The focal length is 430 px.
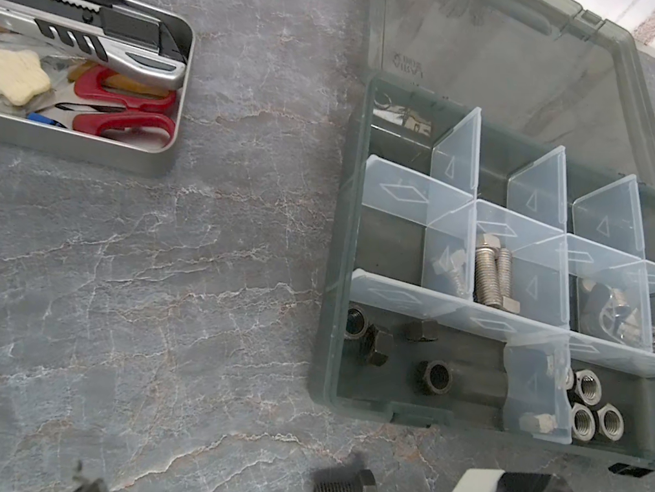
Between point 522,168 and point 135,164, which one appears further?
point 522,168

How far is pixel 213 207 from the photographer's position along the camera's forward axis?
0.262m

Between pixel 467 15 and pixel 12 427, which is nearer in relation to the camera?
pixel 12 427

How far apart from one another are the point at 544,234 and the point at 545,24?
0.799 feet

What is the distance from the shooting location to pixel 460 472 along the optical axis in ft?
0.905

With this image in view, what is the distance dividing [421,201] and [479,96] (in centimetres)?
14.1

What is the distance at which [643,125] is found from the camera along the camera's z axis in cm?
42.4

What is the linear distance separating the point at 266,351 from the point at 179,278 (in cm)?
6.3

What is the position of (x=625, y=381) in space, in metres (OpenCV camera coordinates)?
(0.236, 0.101, 0.346)

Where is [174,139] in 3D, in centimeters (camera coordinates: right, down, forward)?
(-8.3, -5.4, 23.5)

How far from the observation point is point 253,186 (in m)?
0.275

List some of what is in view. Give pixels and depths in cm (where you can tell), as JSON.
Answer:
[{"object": "grey marbled desk", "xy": [24, 314], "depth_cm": 21.2}, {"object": "organizer box", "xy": [326, 377]}]

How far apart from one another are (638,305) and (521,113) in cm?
17.2

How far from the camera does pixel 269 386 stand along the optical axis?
0.247 meters

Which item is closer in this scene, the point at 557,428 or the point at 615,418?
the point at 557,428

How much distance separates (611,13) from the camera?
500mm

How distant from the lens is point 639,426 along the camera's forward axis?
0.339 m

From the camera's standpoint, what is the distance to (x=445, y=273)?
27.6 centimetres
